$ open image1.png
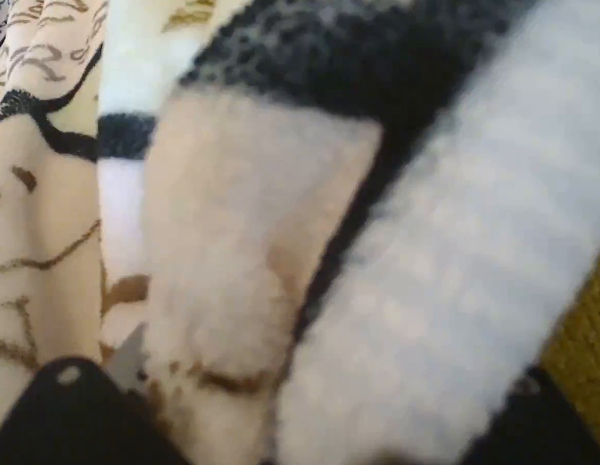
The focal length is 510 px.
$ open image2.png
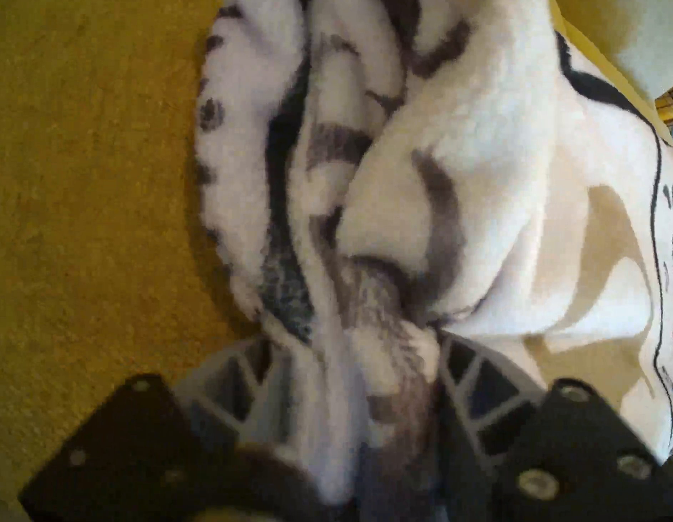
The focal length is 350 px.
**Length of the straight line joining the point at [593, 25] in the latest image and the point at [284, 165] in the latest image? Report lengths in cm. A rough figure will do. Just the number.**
64

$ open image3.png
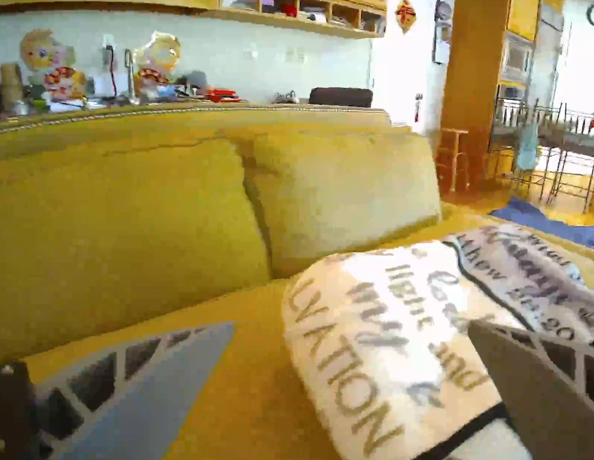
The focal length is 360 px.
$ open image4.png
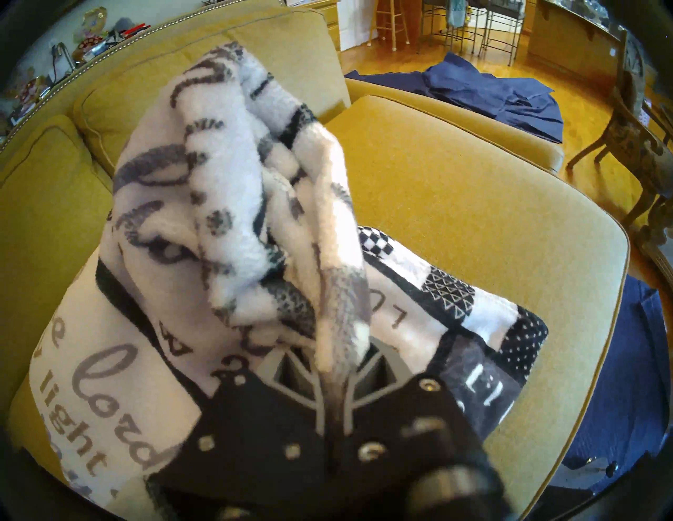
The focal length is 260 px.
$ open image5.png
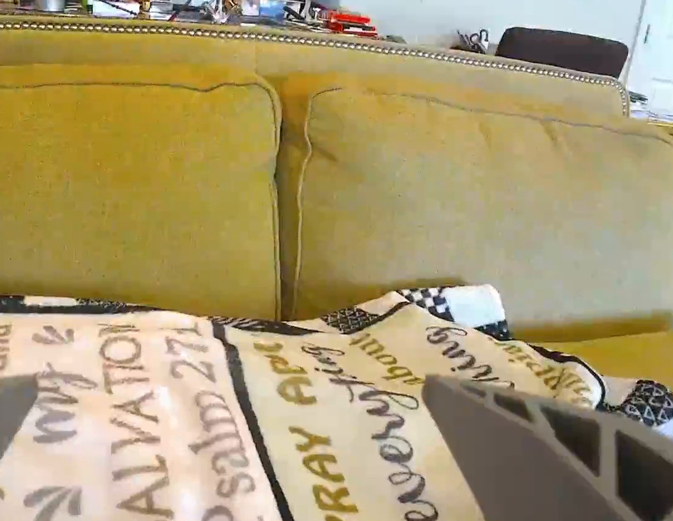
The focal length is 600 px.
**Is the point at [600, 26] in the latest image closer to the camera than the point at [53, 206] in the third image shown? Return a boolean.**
False

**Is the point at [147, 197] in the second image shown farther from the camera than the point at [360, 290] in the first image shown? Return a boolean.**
True

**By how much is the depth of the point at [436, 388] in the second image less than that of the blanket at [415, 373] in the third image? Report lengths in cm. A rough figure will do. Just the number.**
19

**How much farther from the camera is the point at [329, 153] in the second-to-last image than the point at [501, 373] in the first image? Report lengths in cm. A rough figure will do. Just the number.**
5

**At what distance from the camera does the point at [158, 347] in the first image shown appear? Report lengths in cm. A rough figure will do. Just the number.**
7

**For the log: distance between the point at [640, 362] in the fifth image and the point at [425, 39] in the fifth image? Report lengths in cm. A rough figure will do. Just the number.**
202

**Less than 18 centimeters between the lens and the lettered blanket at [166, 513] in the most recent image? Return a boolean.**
False

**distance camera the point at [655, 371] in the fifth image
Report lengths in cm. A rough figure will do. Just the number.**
66

